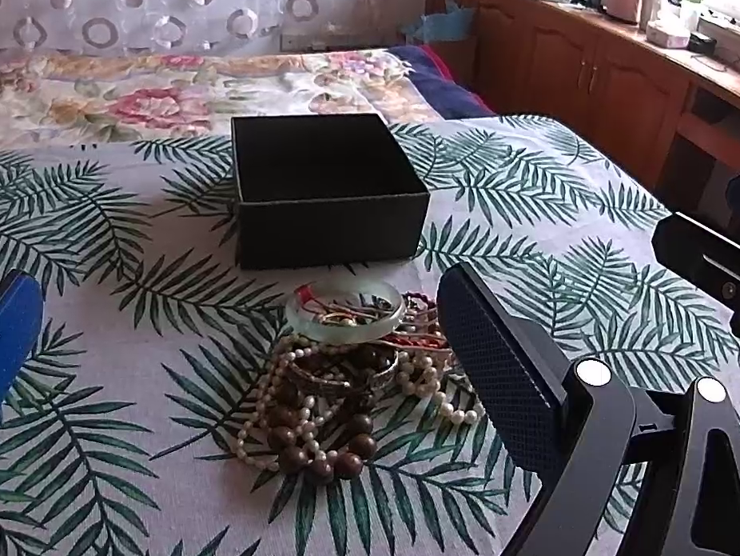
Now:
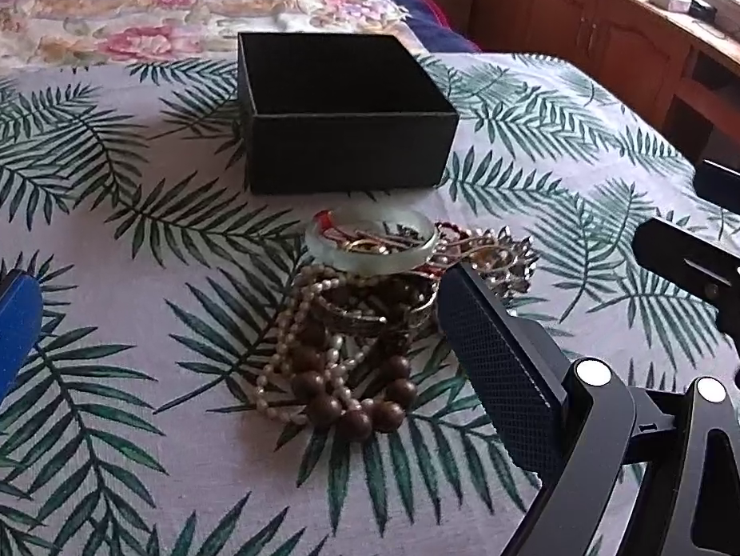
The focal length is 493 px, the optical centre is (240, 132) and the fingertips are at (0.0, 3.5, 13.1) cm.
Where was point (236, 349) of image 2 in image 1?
[222, 407]
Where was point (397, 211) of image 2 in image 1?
[372, 284]
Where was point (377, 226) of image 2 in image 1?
[354, 297]
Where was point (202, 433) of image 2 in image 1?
[190, 476]
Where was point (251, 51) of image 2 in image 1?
[241, 137]
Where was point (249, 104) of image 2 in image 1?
[238, 190]
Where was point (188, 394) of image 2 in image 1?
[179, 444]
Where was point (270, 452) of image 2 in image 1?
[247, 493]
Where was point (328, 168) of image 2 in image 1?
[311, 245]
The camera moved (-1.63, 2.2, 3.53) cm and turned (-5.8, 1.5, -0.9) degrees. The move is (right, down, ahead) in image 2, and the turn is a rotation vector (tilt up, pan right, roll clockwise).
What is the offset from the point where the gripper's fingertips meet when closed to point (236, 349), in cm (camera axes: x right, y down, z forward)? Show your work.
Same point in image 1: (222, 407)
Lens distortion: too large to triangulate
Estimated depth ≈ 20.9 cm
Right of the camera ≈ -0.2 cm
Down from the camera ≈ 9.8 cm
Offset = (right, down, depth) − fingertips = (-0.2, 9.8, 20.9) − (0.0, 3.5, 13.1) = (-0.2, 6.3, 7.8) cm
Would the fingertips close on that exact spot? no
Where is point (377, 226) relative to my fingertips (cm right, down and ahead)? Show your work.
Same point in image 1: (354, 297)
Lens distortion: small
With the camera's turn undone = (354, 297) rotated by (5.8, -1.5, 0.9) degrees = (335, 244)
Disparity in x = 335 − 377 = -42 px
Pixels from centre = 335 − 240 = 95 px
Depth = (focal length × move right − pixels from centre × move ahead) ÷ disparity = (493 × (-1.63) − 95 × 3.53) ÷ (-42) = (-803.59 − 335.35) ÷ (-42) = -1138.94 ÷ (-42) = 27.1 cm
Right of the camera ≈ 7.9 cm
Down from the camera ≈ 5.4 cm
Offset = (right, down, depth) − fingertips = (7.9, 5.4, 27.1) − (0.0, 3.5, 13.1) = (7.9, 1.9, 14.0) cm
Would the fingertips close on that exact spot? no
